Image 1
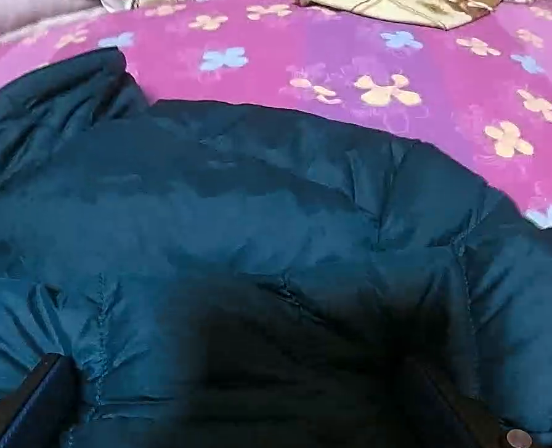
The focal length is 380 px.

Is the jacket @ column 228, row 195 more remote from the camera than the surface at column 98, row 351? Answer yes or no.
Yes.
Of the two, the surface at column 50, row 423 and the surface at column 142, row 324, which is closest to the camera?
The surface at column 50, row 423.
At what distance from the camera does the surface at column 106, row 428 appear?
9.1 cm.
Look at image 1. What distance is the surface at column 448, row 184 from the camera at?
13.8 cm.
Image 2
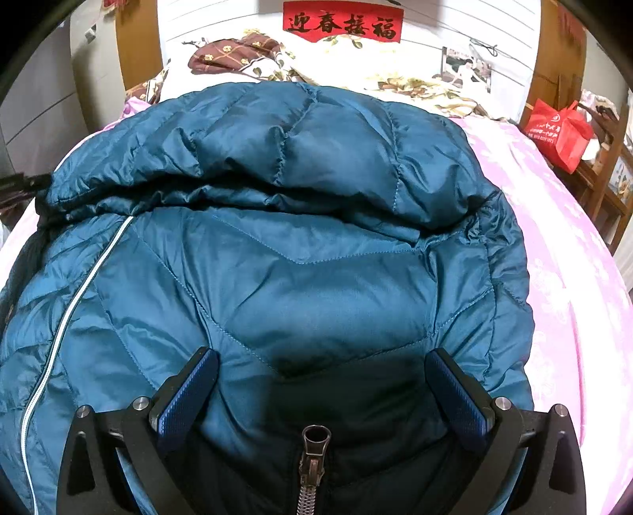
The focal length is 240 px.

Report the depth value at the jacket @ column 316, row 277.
11.3 cm.
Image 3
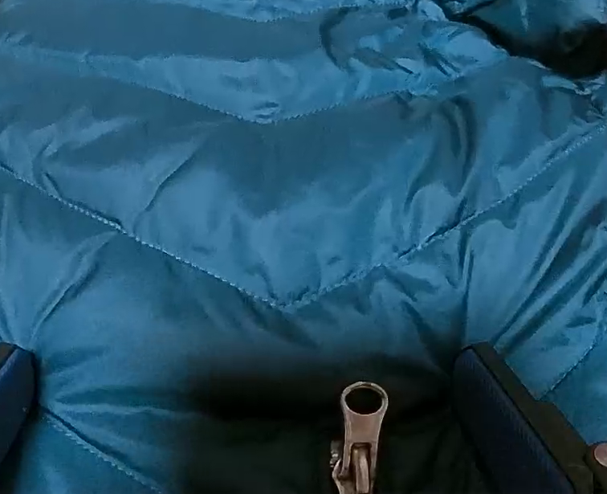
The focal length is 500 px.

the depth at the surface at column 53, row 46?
15.9 cm.
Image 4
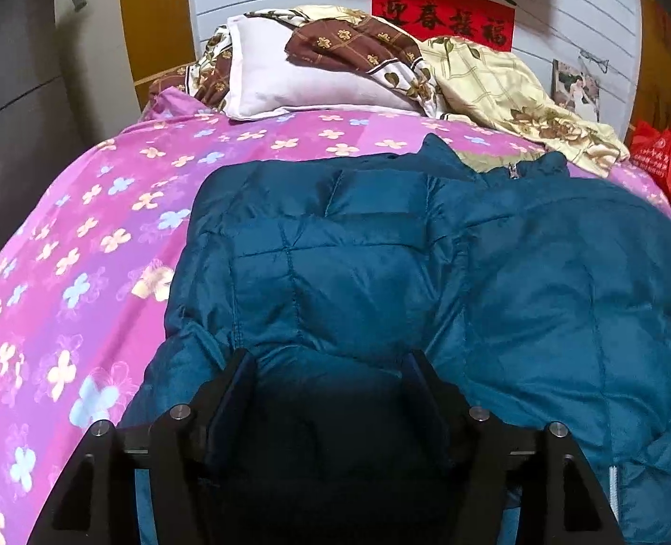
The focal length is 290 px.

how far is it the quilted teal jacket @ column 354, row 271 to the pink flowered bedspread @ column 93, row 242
29.6 cm.
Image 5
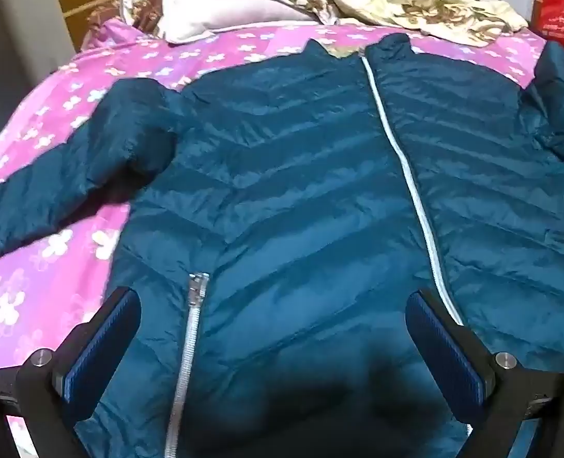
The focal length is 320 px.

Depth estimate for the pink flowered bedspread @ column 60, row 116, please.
47.0 cm.
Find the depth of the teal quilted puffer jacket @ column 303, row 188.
27.0 cm.
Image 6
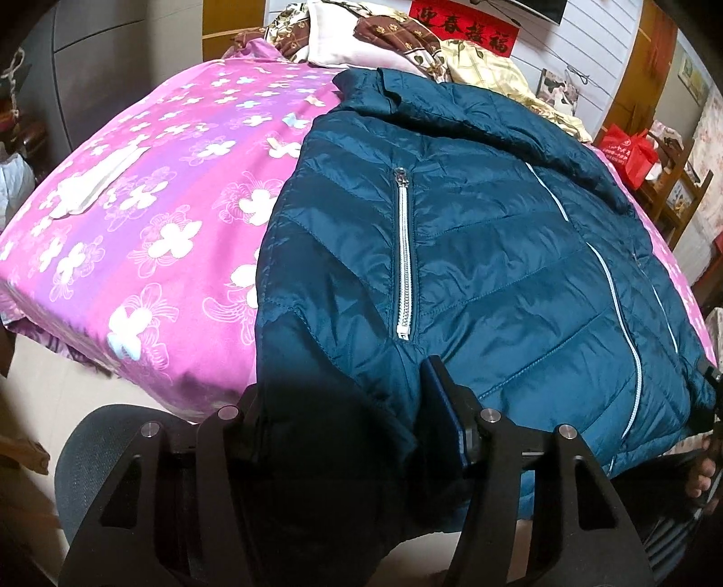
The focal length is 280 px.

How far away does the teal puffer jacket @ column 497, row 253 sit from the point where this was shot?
15.7 cm.
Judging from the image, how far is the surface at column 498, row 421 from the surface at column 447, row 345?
5.3 cm.
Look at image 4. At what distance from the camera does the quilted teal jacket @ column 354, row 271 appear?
12.5 cm.
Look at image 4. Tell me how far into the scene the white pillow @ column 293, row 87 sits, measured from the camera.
46.9 cm.
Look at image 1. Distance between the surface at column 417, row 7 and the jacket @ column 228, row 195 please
35.0 cm.
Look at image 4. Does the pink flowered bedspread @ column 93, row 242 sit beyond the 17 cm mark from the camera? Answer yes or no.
Yes.
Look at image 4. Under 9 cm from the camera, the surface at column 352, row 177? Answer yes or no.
No.
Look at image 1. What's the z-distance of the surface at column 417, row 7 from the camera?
34.0 cm.
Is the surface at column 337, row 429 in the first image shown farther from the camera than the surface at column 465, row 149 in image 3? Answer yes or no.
No.
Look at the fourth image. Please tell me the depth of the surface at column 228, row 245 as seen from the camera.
13.0 cm.
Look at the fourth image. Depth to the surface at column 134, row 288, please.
18.1 cm.
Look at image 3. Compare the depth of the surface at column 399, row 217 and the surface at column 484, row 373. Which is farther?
The surface at column 399, row 217.
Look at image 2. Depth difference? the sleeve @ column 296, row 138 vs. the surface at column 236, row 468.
4.4 cm.
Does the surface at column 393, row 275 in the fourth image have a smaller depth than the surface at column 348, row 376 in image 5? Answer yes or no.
Yes.
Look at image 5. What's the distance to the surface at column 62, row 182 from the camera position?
28.7 cm.
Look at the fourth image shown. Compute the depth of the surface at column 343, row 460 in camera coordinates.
8.2 cm.
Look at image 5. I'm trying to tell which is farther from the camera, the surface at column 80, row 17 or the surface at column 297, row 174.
The surface at column 80, row 17.
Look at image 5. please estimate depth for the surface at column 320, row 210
25.1 cm.
